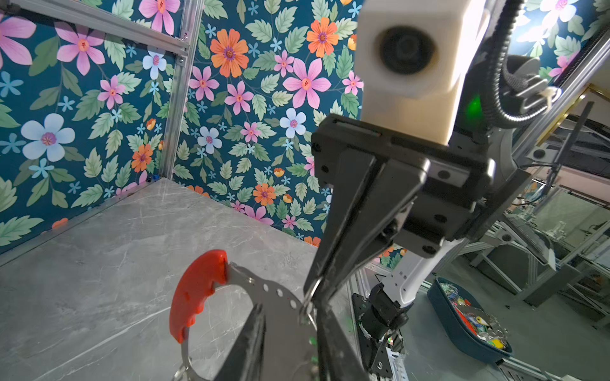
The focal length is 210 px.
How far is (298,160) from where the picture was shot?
74.7 cm

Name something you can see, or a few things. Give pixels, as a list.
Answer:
- grey hoop (277, 296)
- red segment (197, 289)

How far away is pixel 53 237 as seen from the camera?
17.26 inches

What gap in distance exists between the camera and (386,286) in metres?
0.511

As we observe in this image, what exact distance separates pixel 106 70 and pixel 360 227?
1.992 feet

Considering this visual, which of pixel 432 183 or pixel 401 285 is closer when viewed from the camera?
pixel 432 183

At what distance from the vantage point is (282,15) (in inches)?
23.41

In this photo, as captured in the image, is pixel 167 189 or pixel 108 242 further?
pixel 167 189

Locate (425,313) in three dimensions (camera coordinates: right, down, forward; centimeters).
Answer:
(45.9, 38.8, 73.7)

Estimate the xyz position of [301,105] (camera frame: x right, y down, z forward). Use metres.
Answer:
(0.029, -0.259, 0.675)

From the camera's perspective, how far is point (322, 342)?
0.243 feet

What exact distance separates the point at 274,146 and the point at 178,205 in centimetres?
35.1

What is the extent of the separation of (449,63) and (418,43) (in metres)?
0.013

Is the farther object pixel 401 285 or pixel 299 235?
pixel 299 235

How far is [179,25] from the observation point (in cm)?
59.6

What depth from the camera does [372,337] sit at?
542mm

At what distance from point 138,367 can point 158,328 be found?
59 millimetres

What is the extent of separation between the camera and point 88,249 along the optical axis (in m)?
0.445
